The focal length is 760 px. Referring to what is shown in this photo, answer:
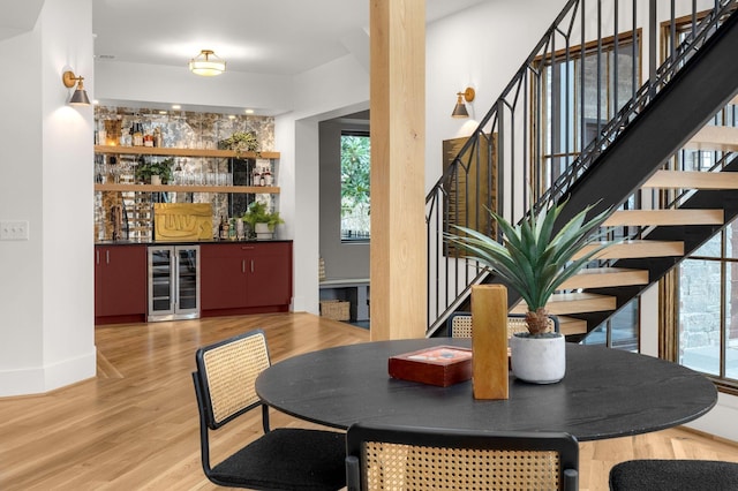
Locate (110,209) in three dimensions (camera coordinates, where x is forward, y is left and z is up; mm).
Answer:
(9242, 3129, 439)

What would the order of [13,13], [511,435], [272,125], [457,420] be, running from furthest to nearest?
[272,125], [13,13], [457,420], [511,435]

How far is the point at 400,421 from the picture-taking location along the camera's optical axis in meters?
1.84

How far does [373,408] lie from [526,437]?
1.86ft

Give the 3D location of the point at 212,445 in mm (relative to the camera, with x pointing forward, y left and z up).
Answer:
(4184, 855, -1094)

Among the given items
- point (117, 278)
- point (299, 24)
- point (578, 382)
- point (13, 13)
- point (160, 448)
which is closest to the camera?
point (578, 382)

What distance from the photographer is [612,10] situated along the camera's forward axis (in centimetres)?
504

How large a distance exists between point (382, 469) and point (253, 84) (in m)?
8.30

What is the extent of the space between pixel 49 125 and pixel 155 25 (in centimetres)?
198

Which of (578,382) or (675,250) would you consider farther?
(675,250)

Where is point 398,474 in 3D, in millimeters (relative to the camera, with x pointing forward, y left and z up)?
(1598, -61, -478)

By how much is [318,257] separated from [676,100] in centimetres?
719

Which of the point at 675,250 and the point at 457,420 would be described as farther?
the point at 675,250

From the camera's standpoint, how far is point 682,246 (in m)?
4.24

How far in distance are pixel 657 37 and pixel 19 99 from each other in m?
4.21

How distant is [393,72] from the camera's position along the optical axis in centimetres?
359

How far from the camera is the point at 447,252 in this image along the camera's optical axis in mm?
5875

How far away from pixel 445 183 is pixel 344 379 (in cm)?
426

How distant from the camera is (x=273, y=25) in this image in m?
6.99

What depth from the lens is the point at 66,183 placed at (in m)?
5.56

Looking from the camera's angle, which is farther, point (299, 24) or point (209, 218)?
point (209, 218)

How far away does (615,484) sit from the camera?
6.98ft

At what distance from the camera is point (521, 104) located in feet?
19.3
